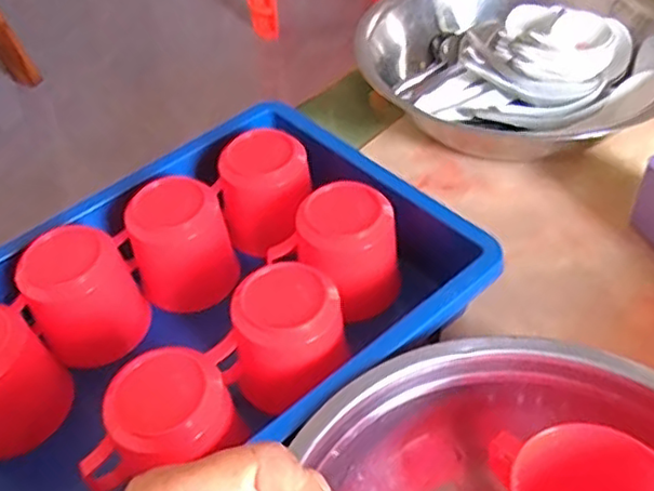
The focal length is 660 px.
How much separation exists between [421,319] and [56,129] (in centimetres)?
135.7

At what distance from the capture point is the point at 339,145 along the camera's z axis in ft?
1.570

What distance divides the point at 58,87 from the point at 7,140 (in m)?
0.260

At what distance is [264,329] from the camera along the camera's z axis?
38.1cm

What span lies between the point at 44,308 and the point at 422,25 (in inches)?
18.10

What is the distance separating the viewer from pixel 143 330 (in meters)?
0.464

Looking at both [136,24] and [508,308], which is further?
[136,24]

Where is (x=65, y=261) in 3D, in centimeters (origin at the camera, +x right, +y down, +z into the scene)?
(-16.9, 1.0, 42.2)

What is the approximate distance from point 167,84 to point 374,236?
1356 millimetres

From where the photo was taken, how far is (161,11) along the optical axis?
1929mm

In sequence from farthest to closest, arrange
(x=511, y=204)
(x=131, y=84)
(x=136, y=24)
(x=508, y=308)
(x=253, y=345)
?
(x=136, y=24), (x=131, y=84), (x=511, y=204), (x=508, y=308), (x=253, y=345)

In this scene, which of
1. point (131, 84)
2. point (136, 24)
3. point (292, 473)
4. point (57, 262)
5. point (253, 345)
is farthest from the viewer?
point (136, 24)

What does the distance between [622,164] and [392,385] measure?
329mm

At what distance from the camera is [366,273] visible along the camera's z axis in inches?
17.24

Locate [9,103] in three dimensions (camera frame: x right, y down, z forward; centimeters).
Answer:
(-76.2, -34.1, 156.1)

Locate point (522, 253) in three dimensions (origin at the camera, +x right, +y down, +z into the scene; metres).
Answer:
(0.150, 0.006, 0.515)

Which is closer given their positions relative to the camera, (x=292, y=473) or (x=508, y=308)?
(x=292, y=473)

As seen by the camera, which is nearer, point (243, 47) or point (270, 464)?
point (270, 464)

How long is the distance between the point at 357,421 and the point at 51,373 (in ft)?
0.634

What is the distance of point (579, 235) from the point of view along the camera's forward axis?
20.65 inches

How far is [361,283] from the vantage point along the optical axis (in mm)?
438

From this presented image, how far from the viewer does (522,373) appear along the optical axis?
377 millimetres

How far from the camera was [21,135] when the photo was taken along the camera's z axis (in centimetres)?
148.4
